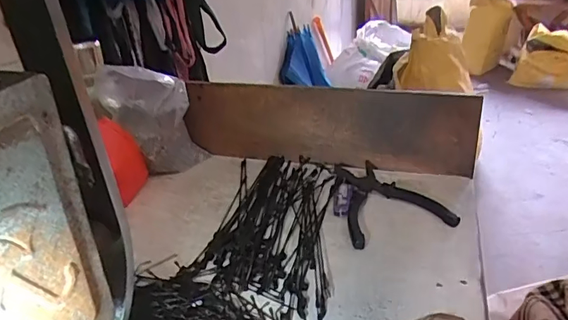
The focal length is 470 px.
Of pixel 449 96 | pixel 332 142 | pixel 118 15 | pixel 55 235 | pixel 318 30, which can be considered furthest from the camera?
pixel 318 30

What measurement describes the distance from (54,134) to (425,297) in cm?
36.1

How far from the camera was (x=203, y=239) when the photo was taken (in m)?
0.54

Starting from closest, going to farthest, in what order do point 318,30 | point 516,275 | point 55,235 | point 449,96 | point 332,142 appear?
1. point 55,235
2. point 449,96
3. point 332,142
4. point 516,275
5. point 318,30

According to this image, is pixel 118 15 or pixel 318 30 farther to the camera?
pixel 318 30

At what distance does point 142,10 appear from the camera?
0.82 m

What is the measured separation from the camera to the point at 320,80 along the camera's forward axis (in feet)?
7.34

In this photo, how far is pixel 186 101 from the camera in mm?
634

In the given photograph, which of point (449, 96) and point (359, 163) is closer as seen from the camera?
point (449, 96)

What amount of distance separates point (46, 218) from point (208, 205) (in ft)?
1.42

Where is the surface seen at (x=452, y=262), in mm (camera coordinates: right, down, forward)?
(171, 104, 473)

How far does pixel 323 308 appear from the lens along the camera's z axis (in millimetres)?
423

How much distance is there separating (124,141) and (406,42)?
2292 millimetres

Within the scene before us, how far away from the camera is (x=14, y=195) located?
0.537 ft

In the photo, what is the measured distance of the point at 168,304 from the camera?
1.405 ft

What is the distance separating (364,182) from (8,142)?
0.48 m

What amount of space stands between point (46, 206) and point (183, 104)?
470 mm

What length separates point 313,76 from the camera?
7.031ft

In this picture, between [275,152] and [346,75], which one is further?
[346,75]

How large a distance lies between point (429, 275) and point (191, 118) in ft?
1.35

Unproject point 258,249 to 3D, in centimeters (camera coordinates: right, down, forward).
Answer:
(-2.6, 9.3, 49.8)

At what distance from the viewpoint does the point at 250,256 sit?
0.49 metres

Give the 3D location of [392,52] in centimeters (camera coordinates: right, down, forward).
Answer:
(59.4, -58.5, 254.4)
